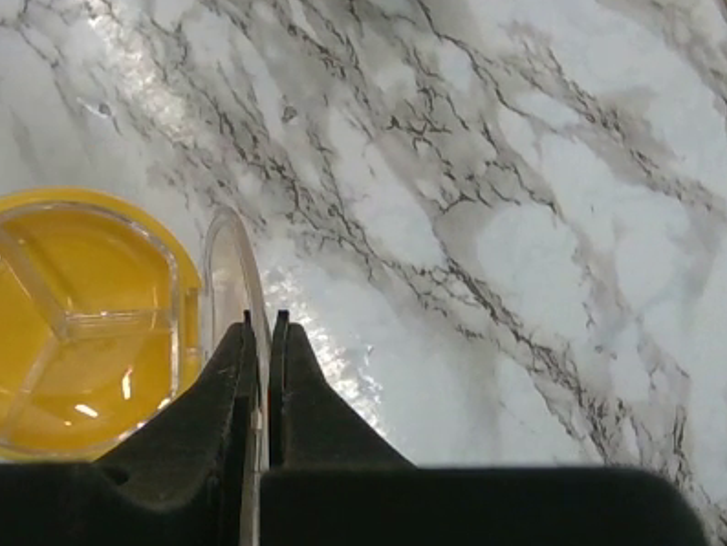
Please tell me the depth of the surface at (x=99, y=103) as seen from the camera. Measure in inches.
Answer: That's 10.2 in.
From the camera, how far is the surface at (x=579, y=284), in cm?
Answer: Roughly 31.5 cm.
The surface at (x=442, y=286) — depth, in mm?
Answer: It's 299 mm away.
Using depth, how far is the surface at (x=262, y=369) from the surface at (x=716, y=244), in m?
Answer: Somewhere around 0.275 m.
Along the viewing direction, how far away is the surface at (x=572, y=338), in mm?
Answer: I'd say 315 mm.
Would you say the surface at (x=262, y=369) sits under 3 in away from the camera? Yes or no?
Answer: no
